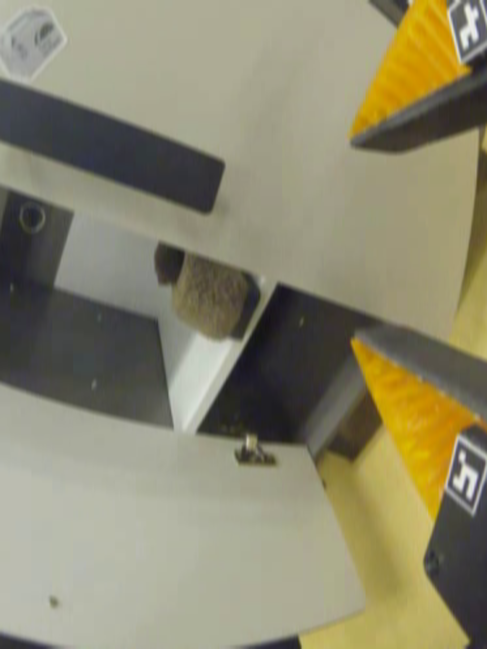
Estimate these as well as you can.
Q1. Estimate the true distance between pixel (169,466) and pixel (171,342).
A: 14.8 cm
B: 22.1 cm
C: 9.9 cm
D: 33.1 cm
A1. B

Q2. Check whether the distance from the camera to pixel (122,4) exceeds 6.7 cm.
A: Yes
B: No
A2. A

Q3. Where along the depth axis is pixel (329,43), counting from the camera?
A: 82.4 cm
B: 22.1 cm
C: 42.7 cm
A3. B

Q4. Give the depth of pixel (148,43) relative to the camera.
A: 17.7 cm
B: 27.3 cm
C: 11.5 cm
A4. A

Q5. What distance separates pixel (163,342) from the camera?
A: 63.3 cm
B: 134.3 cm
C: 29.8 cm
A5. A

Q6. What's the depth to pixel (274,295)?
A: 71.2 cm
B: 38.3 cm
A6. A

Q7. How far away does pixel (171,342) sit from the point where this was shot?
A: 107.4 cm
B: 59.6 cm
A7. B

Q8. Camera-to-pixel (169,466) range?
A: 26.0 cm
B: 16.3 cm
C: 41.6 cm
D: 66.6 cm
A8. C

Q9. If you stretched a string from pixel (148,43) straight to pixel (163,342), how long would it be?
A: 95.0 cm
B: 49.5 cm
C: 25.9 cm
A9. B

